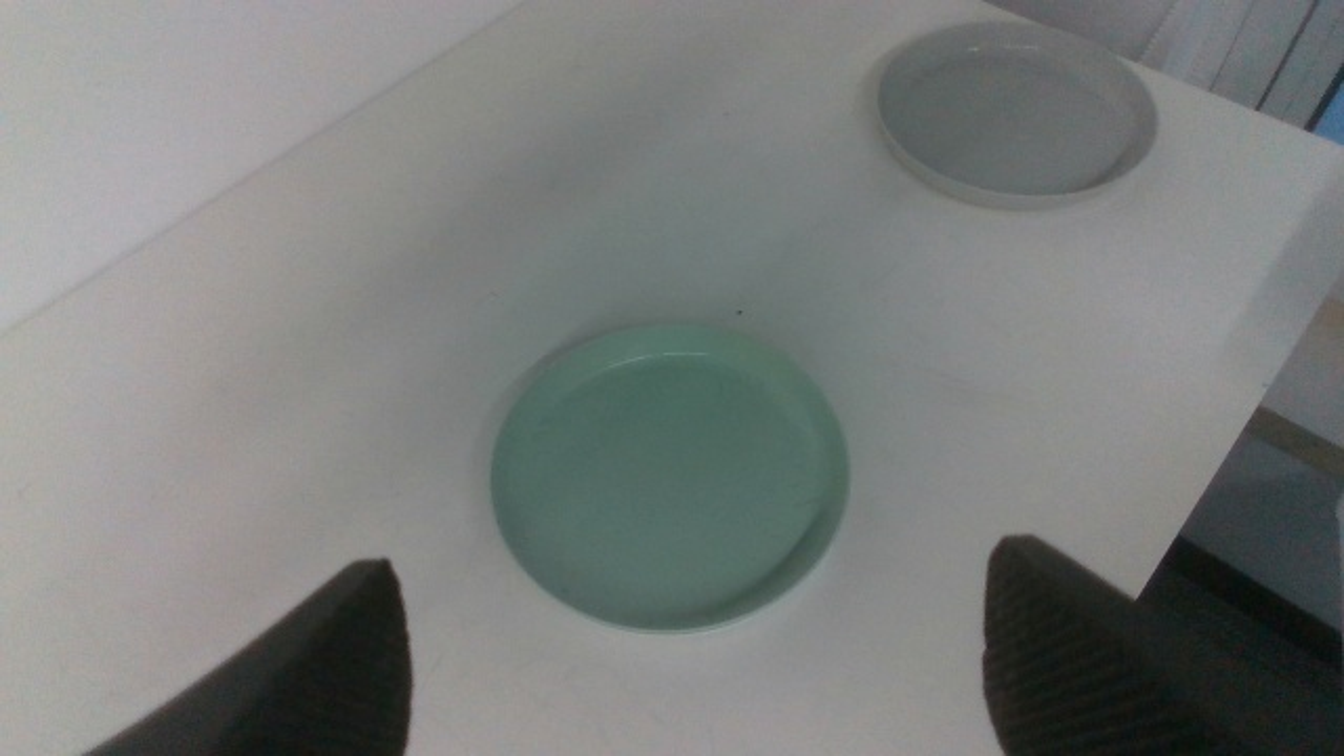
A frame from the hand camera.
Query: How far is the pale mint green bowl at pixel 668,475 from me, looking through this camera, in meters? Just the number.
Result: 0.516
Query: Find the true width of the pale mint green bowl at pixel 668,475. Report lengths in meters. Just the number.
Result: 0.187
